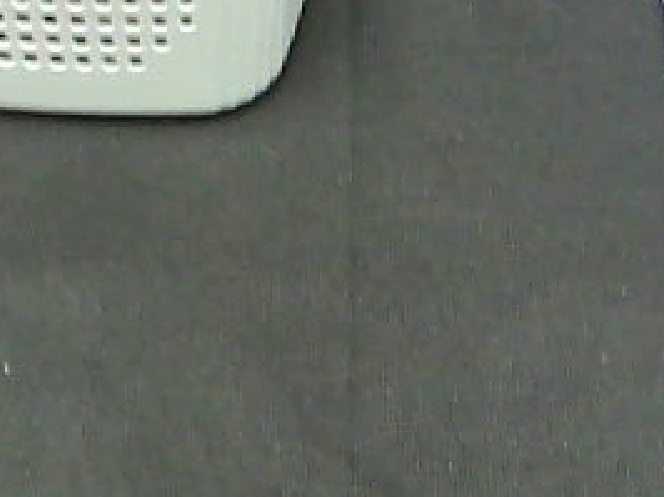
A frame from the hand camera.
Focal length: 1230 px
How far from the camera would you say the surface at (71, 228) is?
46.3 cm
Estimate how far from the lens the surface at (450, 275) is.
46.0 cm
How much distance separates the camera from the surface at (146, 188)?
47.9 cm
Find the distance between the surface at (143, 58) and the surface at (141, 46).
0.7 cm
